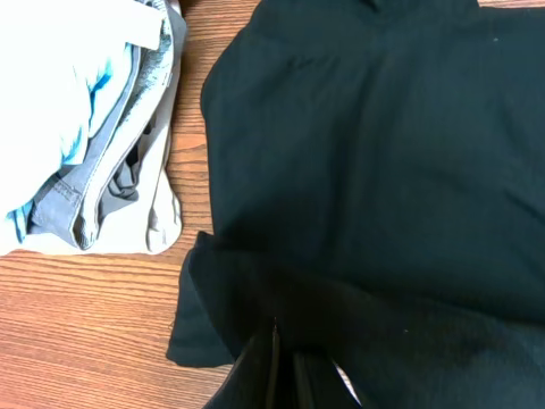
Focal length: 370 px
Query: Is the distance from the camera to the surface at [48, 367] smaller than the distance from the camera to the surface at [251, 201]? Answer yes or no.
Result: No.
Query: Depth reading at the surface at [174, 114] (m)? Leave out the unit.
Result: 0.350
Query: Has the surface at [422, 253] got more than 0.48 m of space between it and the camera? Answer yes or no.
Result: No.
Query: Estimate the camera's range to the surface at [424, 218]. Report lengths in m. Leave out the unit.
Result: 0.297
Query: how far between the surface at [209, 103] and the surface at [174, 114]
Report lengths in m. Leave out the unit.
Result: 0.040
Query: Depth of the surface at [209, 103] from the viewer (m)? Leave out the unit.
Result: 0.333
